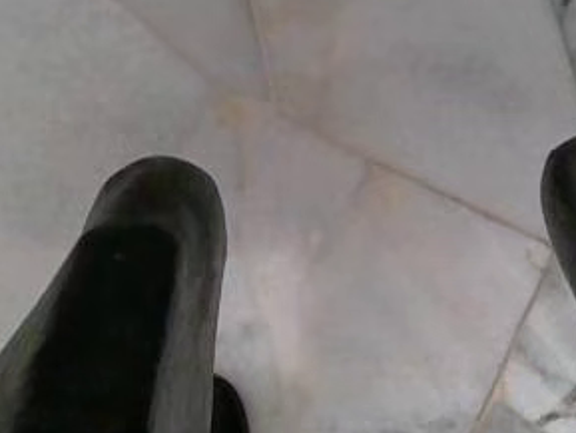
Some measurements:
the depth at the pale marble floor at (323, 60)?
The camera is 67.4 cm from the pale marble floor at (323, 60).
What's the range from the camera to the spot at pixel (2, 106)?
The depth is 67.9 cm.
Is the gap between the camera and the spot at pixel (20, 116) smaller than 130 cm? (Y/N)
Y
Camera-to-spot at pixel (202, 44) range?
About 67.8 cm.
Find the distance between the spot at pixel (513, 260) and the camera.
Its depth is about 65.2 cm.
